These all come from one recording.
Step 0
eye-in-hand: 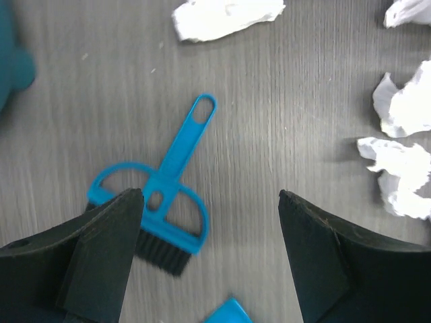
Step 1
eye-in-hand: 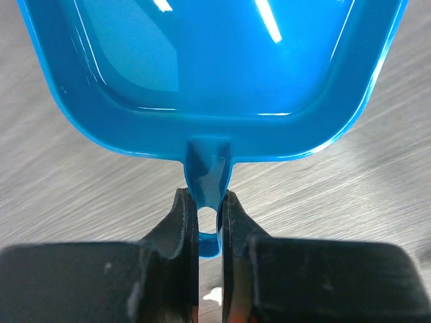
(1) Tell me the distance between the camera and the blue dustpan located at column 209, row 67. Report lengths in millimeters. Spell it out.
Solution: one hundred seventeen millimetres
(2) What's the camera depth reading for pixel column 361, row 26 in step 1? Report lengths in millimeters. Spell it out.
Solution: ninety-nine millimetres
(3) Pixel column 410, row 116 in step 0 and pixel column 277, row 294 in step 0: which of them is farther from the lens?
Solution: pixel column 277, row 294 in step 0
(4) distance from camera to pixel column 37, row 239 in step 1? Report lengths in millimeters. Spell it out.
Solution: two hundred thirty-five millimetres
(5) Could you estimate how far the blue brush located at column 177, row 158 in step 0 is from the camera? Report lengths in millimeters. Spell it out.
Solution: two hundred twenty-four millimetres
